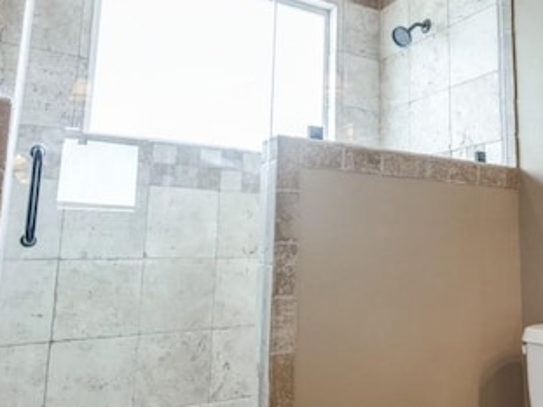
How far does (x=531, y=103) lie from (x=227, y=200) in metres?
1.44

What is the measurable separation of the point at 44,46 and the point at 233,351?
156 centimetres

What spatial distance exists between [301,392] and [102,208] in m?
1.24

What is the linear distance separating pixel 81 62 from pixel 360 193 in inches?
55.2

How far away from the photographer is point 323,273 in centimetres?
168

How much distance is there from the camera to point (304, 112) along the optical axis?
2.21 m

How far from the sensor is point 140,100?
2.53 metres

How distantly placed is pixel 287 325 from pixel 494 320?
2.82 feet

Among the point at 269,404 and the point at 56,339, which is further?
the point at 56,339

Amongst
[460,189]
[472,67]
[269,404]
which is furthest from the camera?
[472,67]

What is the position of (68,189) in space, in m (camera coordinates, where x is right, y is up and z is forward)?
(-0.80, 0.07, 2.36)

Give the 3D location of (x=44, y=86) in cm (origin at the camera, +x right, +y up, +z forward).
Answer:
(-90, 49, 234)

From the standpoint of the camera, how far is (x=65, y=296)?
92.6 inches

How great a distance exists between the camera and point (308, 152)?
1.69 m

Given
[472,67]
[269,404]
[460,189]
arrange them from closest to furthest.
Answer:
[269,404], [460,189], [472,67]

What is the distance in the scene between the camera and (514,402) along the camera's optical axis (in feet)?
6.37

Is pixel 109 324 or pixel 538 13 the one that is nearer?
pixel 538 13

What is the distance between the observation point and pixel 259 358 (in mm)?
1646

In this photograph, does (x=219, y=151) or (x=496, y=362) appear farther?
(x=219, y=151)

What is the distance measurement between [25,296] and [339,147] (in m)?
1.40

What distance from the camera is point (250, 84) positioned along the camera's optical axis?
8.60 ft

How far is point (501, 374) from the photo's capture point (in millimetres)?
1934

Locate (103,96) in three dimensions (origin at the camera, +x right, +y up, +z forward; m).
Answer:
(-0.71, 0.48, 2.46)
